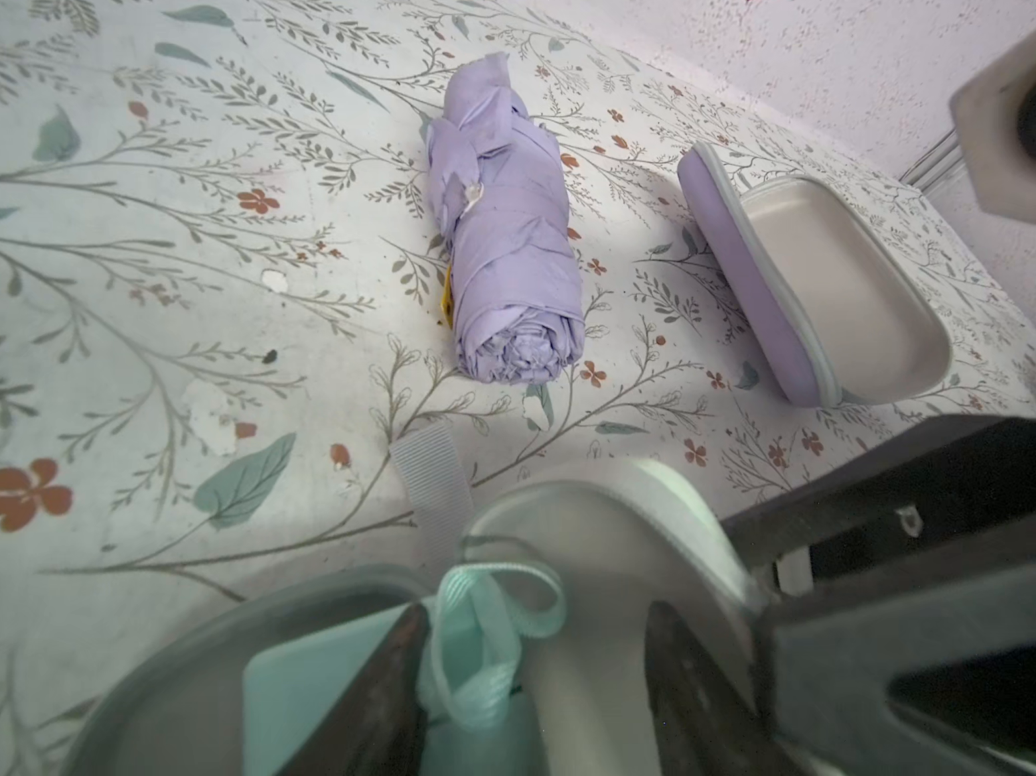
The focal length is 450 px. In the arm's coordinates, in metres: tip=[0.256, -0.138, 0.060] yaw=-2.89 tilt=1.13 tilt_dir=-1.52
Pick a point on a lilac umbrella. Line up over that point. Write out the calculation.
Lilac umbrella: at (498, 191)
Going straight down, the gripper lands at: (482, 651)
Gap right in the image ≈ -0.018 m, after correcting for the viewing angle (in raw pixels, the point is right of the landing spot)
Gap up in the image ≈ 0.147 m
Image right, in the arm's axes = (cos(yaw), sin(yaw)) = (cos(-2.89), sin(-2.89)) = (-0.969, -0.249)
Image up, in the arm's axes = (-sin(yaw), cos(yaw)) = (0.249, -0.969)
Move = gap right × image right + gap up × image up = -0.018 × (-0.969, -0.249) + 0.147 × (0.249, -0.969) = (0.054, -0.138) m
New position = tip + move = (0.256, -0.138) + (0.054, -0.138) = (0.310, -0.276) m
Length of the move = √(0.054² + (-0.138)²) = 0.148 m
Lined up to begin with (within 0.02 m)? 0.148 ≥ 0.02, so no
